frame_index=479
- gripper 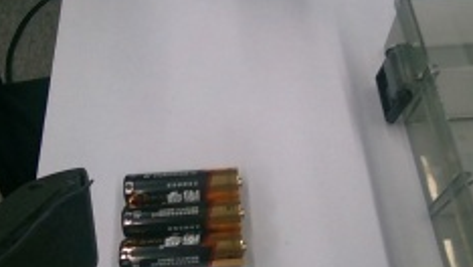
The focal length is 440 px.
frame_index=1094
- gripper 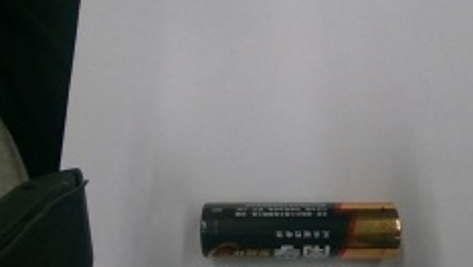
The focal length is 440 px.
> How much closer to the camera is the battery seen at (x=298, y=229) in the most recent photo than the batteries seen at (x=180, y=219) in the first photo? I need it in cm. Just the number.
7.1
